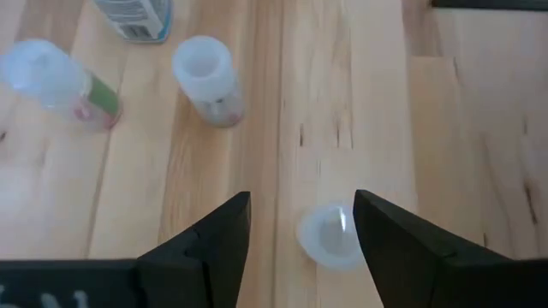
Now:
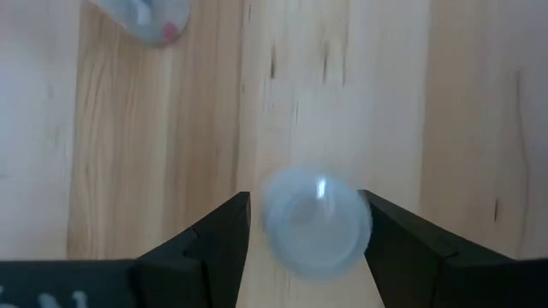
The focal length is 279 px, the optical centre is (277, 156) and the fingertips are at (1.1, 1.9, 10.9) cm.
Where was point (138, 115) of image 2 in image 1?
[209, 175]
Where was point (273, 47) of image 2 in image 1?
[301, 125]
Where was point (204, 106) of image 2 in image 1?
[254, 167]
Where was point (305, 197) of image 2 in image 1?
[326, 222]
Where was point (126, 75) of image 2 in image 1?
[202, 147]
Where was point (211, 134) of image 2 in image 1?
[259, 187]
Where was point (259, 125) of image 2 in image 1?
[293, 179]
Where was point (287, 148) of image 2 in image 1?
[314, 195]
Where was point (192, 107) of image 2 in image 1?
[245, 168]
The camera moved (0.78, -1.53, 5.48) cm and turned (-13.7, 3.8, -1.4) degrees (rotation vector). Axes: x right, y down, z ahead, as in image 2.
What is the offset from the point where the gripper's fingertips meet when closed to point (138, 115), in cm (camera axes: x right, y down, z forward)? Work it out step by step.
Match in image 1: (209, 175)
Lens distortion: small
Corrected for the turn = (209, 175) rotated by (13.7, -3.8, 1.4) degrees = (188, 106)
Disparity in x = 188 - 138 = 50 px
Pixels from centre = 188 - 277 = -89 px
Depth = (focal length * move right - pixels from centre * move ahead) / disparity = (279 * 0.78 - (-89) * 5.48) / 50 = (217.62 - (-487.72)) / 50 = 705.34 / 50 = 14.1 cm
Right of the camera = (x - centre x) * depth / focal length = (138 - 277) * 14.1 / 279 = -7.0 cm
Down from the camera = (y - centre y) * depth / focal length = (115 - 156) * 14.1 / 279 = -2.1 cm
Offset = (right, down, depth) - fingertips = (-7.0, -2.1, 14.1) - (1.1, 1.9, 10.9) = (-8.1, -4.0, 3.2) cm
Would closing now pinch that exact spot? no
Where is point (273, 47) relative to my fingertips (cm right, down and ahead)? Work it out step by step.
Match in image 1: (301, 125)
Lens distortion: small
Corrected for the turn = (301, 125) rotated by (13.7, -3.8, 1.4) degrees = (285, 55)
Disparity in x = 285 - 273 = 12 px
Pixels from centre = 285 - 277 = 8 px
Depth = (focal length * move right - pixels from centre * move ahead) / disparity = (279 * 0.78 - 8 * 5.48) / 12 = (217.62 - 43.84) / 12 = 173.78 / 12 = 14.5 cm
Right of the camera = (x - centre x) * depth / focal length = (273 - 277) * 14.5 / 279 = -0.2 cm
Down from the camera = (y - centre y) * depth / focal length = (47 - 156) * 14.5 / 279 = -5.7 cm
Offset = (right, down, depth) - fingertips = (-0.2, -5.7, 14.5) - (1.1, 1.9, 10.9) = (-1.3, -7.6, 3.6) cm
Would closing now pinch that exact spot? no
